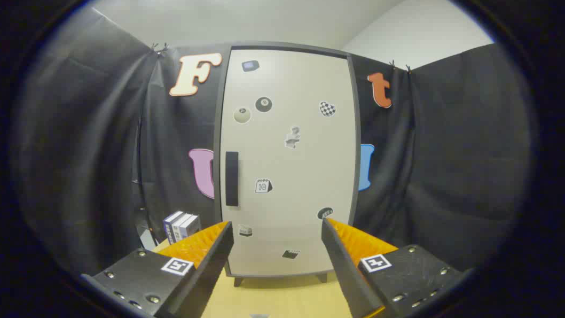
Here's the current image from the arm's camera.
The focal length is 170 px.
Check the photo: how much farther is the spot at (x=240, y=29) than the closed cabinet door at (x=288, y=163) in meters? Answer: 0.960 metres.
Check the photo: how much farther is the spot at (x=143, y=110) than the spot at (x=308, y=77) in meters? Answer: 0.308 metres.
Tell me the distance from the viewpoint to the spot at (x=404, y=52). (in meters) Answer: 0.827 metres.
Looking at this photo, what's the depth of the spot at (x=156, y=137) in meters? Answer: 0.759 metres.
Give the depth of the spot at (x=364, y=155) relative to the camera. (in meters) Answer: 0.936 metres.
